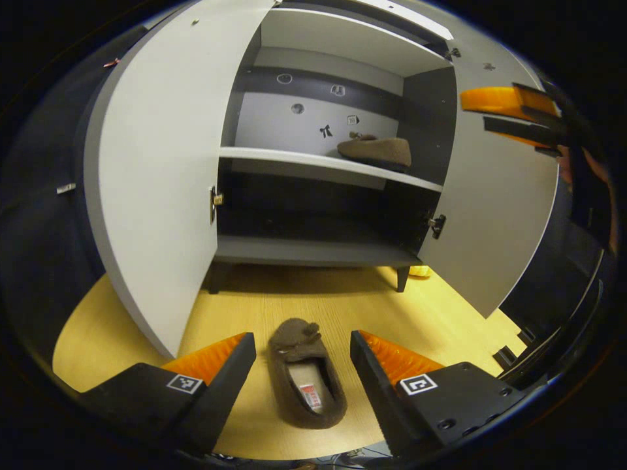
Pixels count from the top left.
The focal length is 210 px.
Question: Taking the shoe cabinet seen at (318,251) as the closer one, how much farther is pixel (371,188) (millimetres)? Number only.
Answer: 242

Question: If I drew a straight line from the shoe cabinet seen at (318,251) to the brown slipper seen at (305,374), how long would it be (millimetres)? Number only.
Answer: 259

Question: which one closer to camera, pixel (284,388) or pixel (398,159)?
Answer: pixel (284,388)

